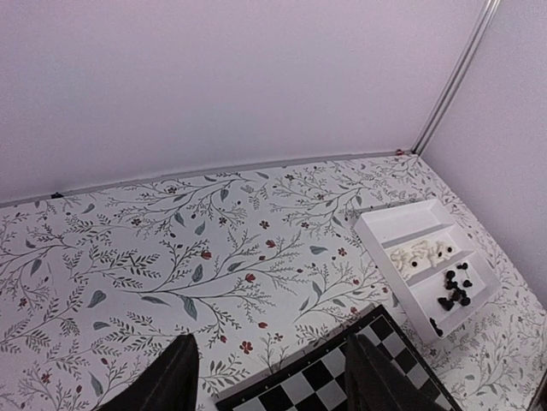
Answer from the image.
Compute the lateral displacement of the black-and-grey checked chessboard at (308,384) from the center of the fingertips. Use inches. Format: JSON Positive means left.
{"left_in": -1.8}
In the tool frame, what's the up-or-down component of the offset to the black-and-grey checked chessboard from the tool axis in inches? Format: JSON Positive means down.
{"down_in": 9.6}
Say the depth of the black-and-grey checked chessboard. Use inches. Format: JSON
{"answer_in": 11.9}
